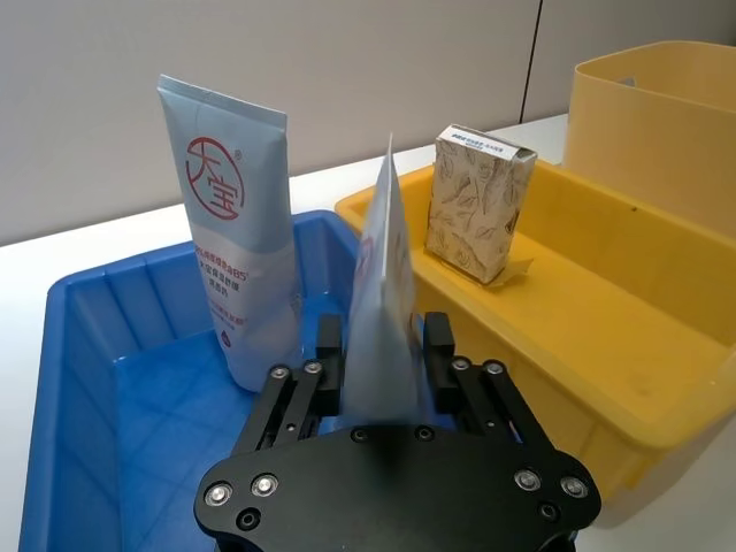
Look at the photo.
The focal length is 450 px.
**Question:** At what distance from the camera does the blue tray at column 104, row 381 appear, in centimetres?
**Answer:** 27.6 cm

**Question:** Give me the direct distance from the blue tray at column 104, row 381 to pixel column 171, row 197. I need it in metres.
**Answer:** 0.236 m

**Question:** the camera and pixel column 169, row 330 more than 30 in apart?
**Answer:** no

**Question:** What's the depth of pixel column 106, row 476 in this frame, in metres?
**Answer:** 0.229 m

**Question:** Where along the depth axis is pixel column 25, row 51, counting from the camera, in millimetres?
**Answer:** 336 mm

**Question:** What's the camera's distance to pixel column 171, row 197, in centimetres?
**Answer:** 45.9 cm

